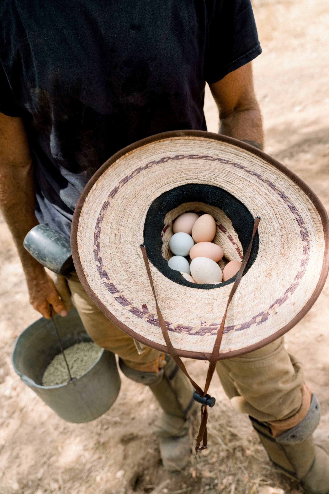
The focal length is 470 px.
What margin of depth does the white egg at pixel (205, 271) have over the spot at (226, 348)?
Answer: By about 15.4 cm.
The rubber boot at pixel (172, 410) is how far from the camera?
Answer: Approximately 124.2 cm.
I want to know how far the white egg at pixel (205, 271) is from the rubber boot at pixel (172, 410).
Answer: That's roughly 56.6 cm.
Compute the depth of the spot at (101, 211) in camera coordinates.
Answer: Estimated at 79.2 cm.
How far does the metal bucket at pixel (74, 392) lie from the point of view of this shot?
Answer: 108.1 cm from the camera.
At what distance from the camera does the egg at pixel (206, 251) appear?
Answer: 88.0 cm.
